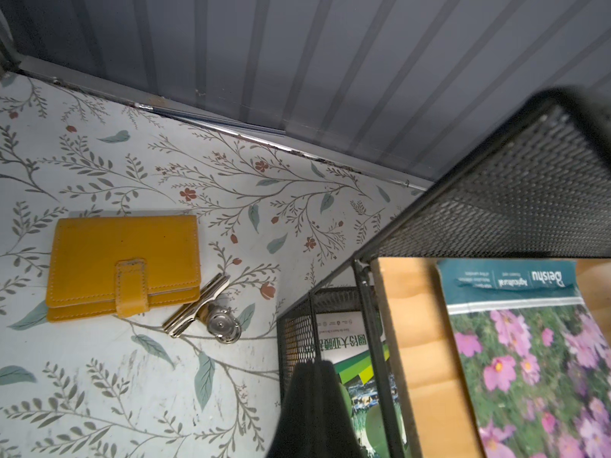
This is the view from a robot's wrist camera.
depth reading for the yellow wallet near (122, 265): 21.3cm
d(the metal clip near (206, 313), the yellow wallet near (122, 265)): 7.7cm
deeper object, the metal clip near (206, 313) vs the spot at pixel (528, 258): the metal clip near (206, 313)
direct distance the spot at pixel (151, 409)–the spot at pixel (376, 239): 21.3cm
